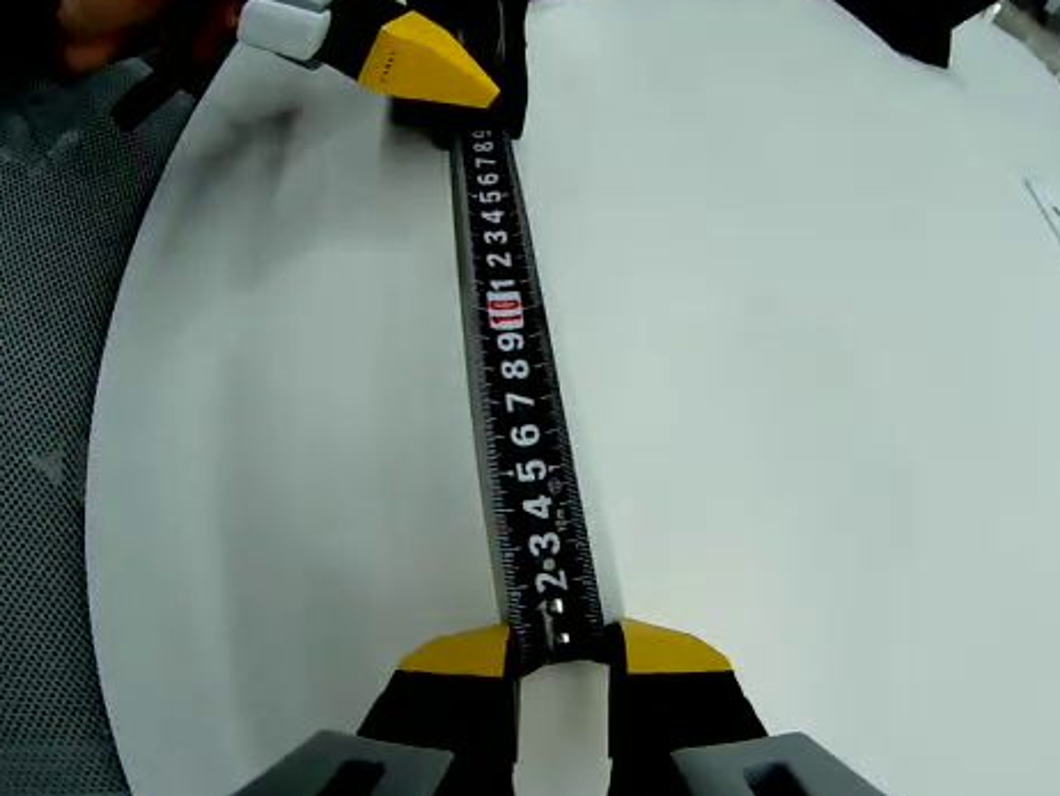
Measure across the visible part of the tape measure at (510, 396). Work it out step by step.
Actual size: about 2.2 cm
Edge pixels: (476, 403), (557, 388)
Apparent size = sqrt((557 - 476)^2 + (403 - 388)^2) = 82 px
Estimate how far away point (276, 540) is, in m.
0.131
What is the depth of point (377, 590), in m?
0.128
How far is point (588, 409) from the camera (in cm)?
14.6
